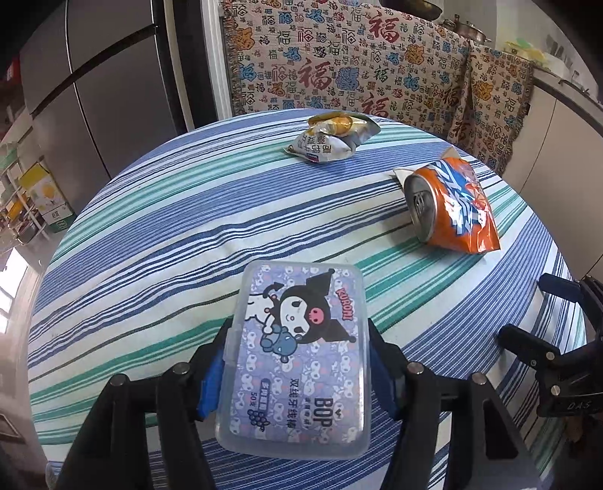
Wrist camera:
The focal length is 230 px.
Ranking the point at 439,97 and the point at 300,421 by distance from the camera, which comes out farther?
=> The point at 439,97
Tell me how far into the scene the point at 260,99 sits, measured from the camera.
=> 26.9 inches
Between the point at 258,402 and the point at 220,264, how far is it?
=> 3.9 inches
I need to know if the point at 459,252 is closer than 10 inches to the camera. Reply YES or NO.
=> YES
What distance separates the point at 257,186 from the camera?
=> 8.1 inches
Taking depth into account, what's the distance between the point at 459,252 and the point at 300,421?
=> 6.7 inches
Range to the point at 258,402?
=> 2.8 inches
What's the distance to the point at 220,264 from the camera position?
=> 5.9 inches
